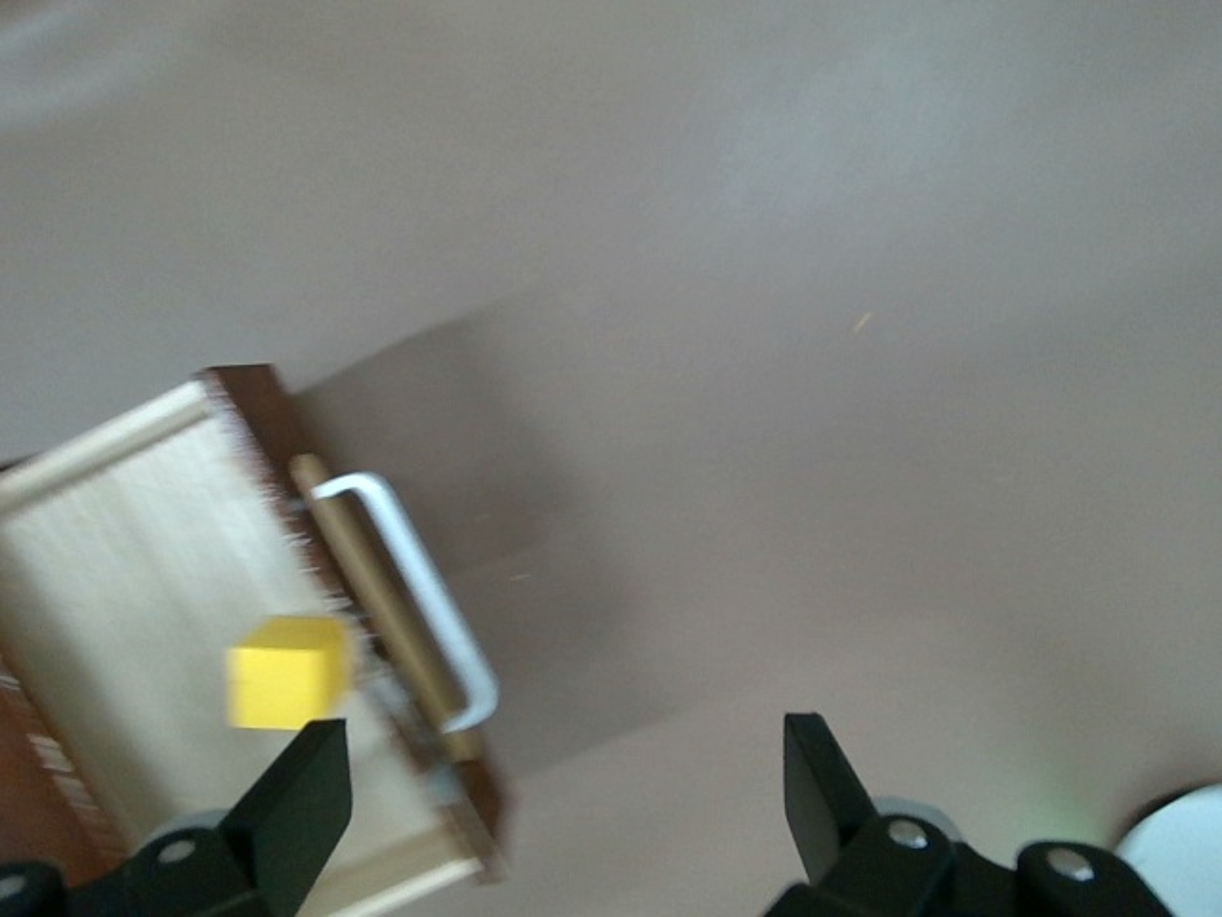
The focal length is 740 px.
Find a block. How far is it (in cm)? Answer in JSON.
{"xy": [289, 673], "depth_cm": 42.1}
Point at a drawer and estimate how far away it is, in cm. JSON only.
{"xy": [113, 574], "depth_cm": 45.6}
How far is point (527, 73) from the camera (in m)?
0.50
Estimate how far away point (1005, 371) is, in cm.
53.0
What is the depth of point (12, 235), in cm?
52.9
